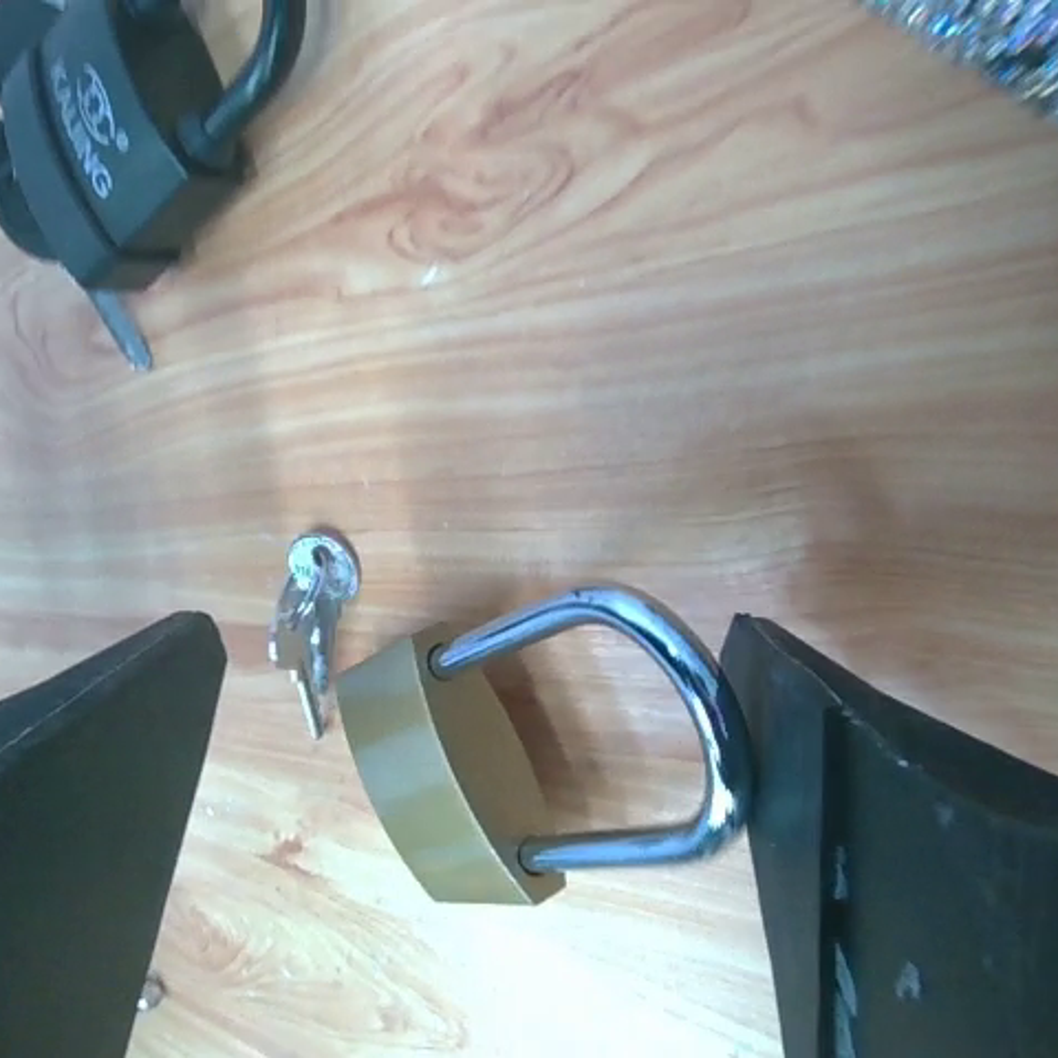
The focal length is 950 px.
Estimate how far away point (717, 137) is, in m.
0.15
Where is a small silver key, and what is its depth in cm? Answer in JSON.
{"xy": [327, 571], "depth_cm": 22.7}
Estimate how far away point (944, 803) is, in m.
0.07
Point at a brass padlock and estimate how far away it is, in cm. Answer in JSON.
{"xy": [444, 761], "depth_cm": 17.8}
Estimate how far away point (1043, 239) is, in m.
0.12
